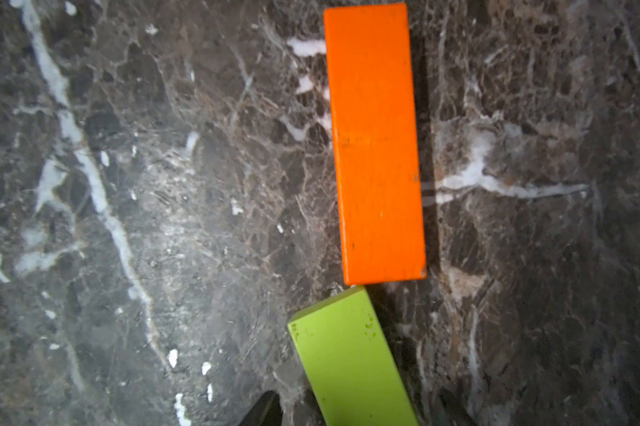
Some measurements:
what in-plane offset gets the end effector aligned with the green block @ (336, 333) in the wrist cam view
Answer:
0.006 meters to the left, 0.018 meters up
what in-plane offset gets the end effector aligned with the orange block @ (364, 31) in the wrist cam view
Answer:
0.004 meters to the right, 0.105 meters up
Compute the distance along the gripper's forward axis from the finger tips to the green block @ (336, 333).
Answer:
~0.011 meters
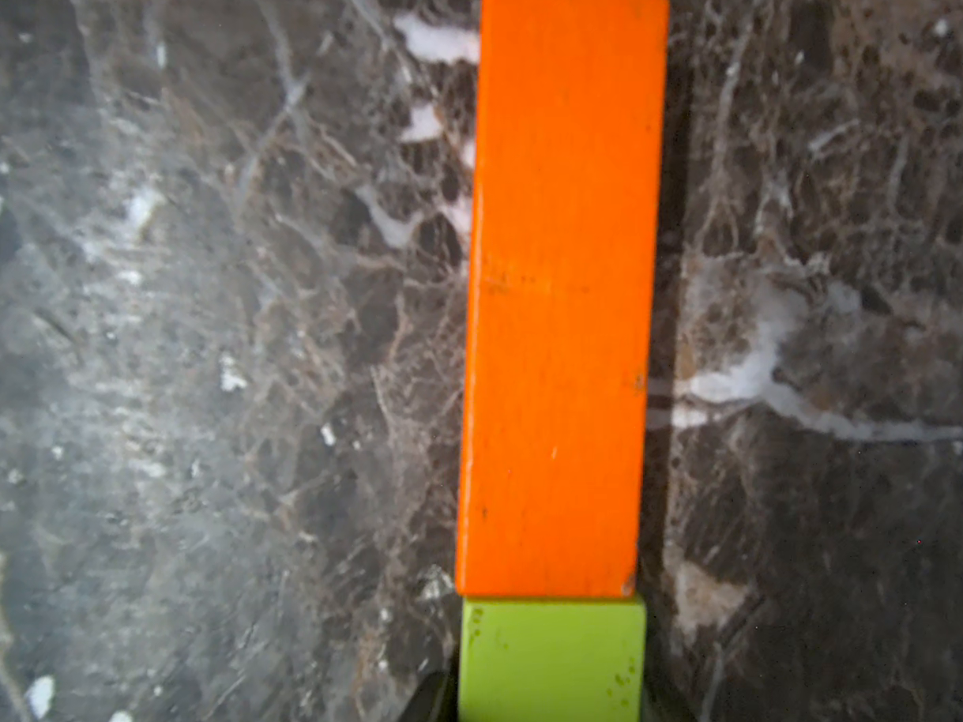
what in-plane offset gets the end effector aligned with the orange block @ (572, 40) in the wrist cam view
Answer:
0.005 meters to the right, 0.096 meters up
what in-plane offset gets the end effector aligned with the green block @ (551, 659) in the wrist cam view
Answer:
0.002 meters to the right, 0.016 meters up
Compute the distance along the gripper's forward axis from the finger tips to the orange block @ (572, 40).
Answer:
~0.032 meters
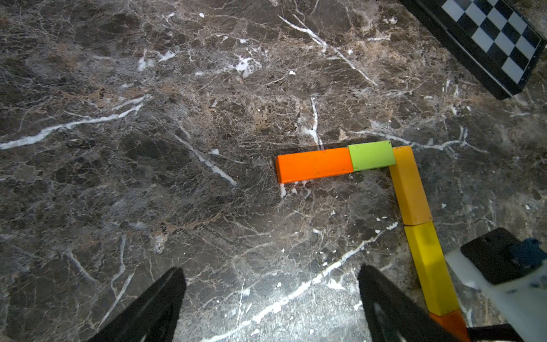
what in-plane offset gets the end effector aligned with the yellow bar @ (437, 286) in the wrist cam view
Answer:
0.189 meters to the right, 0.121 meters down
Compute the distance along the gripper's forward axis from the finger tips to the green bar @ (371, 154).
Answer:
~0.152 meters
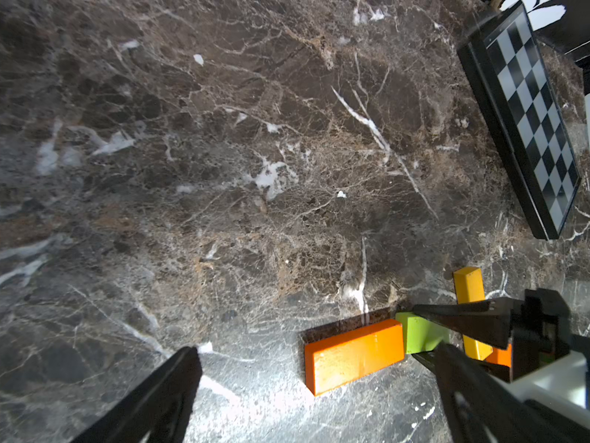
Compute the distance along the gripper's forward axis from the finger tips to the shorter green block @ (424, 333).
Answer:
~0.094 meters
